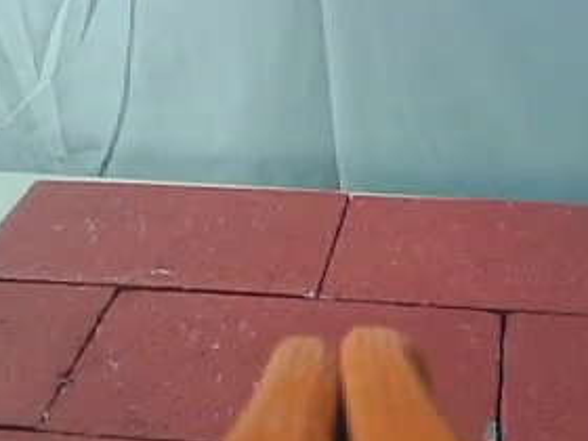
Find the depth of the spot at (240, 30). Approx. 30.8 inches
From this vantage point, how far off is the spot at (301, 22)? Approx. 30.1 inches
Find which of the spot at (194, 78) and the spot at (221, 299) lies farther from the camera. The spot at (194, 78)
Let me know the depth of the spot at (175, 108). Approx. 33.2 inches
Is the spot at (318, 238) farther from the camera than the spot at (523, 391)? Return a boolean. True
